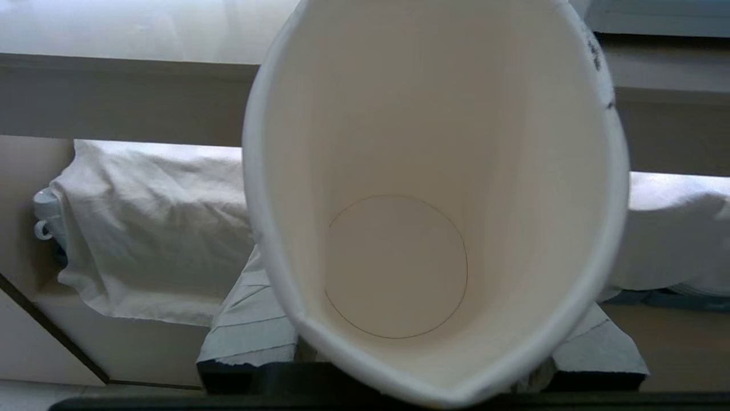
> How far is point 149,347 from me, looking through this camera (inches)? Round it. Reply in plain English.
Roughly 32 in from the viewpoint.
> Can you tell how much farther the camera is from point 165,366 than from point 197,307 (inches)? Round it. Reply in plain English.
Around 7 in deeper.
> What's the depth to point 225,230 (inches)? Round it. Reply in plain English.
Point 225,230 sits about 27 in away.
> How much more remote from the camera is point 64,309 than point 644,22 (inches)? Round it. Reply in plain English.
Something like 13 in.
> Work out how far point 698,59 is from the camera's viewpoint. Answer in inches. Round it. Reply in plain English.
Its depth is about 16 in.
